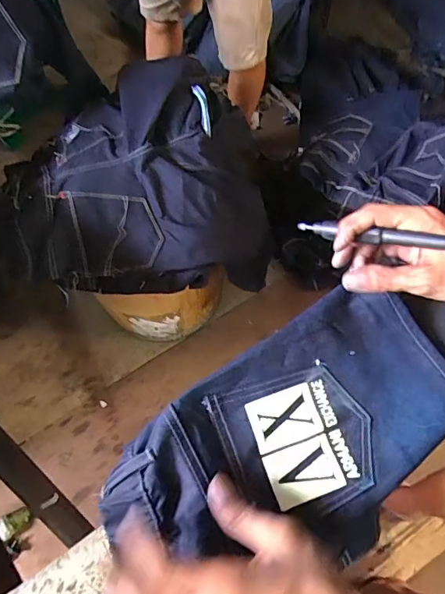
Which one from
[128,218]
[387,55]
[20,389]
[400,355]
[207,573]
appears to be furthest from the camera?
[387,55]

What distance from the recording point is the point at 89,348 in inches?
54.75

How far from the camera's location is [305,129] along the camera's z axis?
168.6 cm

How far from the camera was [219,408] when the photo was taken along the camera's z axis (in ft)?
1.27

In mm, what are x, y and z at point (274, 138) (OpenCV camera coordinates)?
(197, -599, 1759)

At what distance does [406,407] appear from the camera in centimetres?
41.1

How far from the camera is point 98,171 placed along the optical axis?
0.86 meters

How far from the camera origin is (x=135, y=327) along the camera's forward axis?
128.4 cm

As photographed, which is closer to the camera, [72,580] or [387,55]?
[72,580]

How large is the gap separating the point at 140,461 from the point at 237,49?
3.576 feet

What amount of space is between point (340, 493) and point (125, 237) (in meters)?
0.62

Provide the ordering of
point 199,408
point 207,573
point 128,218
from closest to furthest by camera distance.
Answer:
point 207,573 < point 199,408 < point 128,218

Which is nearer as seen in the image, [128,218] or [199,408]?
[199,408]

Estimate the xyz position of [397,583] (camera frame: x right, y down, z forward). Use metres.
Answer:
(0.424, 0.693, 1.136)

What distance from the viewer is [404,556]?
117.4cm

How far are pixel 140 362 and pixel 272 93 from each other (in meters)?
1.12

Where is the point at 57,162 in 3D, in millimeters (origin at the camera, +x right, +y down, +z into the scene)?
(-320, -260, 901)

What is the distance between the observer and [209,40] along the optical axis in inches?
62.41

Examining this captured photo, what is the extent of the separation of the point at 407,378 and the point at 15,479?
21.66 inches

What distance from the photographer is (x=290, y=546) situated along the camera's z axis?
0.32 metres

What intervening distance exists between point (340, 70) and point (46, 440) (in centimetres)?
146.1

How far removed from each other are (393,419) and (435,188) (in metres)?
0.76

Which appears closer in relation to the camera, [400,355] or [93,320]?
[400,355]
